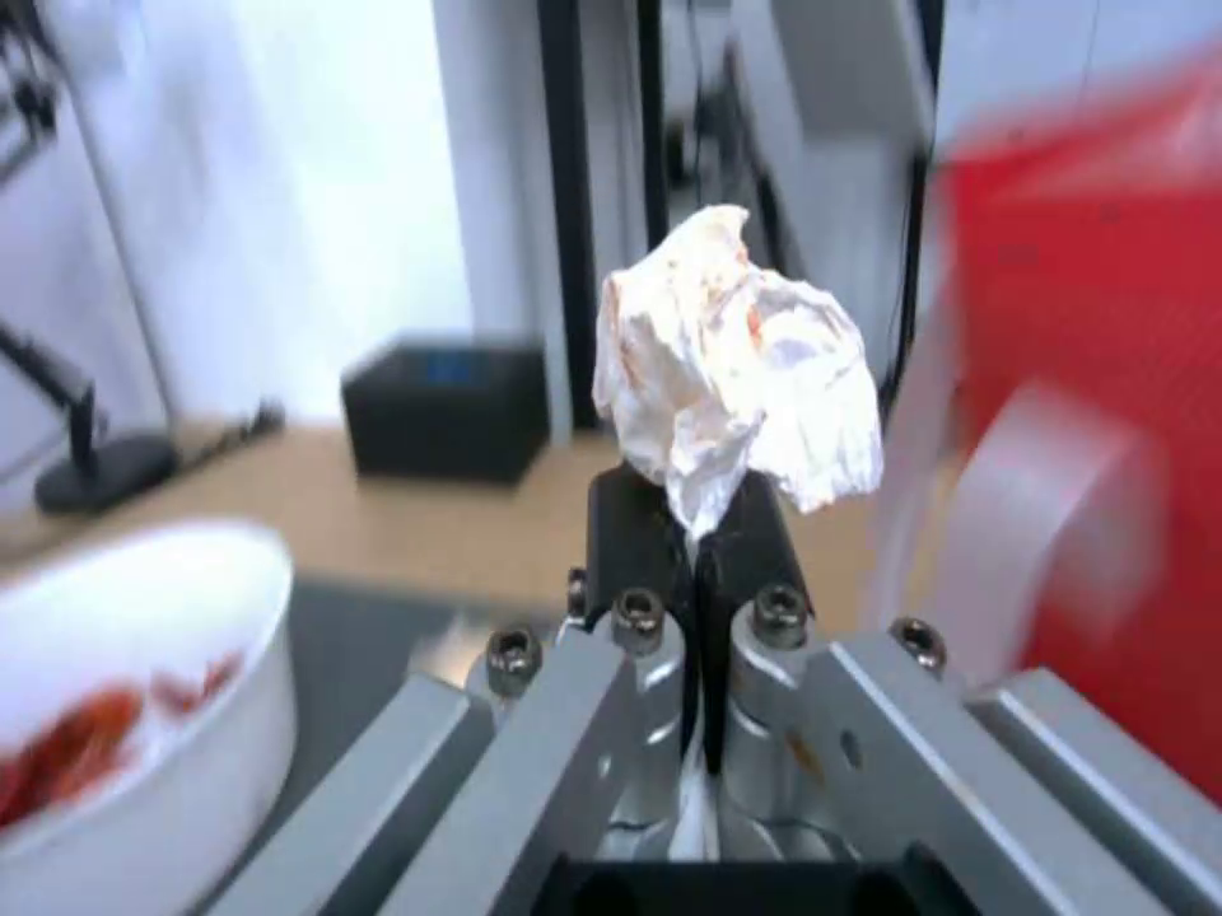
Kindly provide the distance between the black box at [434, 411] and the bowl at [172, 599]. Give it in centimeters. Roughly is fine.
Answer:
About 27 centimeters
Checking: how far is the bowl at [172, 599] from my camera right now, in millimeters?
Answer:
About 464 millimeters
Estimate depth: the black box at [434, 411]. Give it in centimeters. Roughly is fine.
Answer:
About 66 centimeters
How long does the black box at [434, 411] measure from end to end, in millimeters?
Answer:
About 222 millimeters
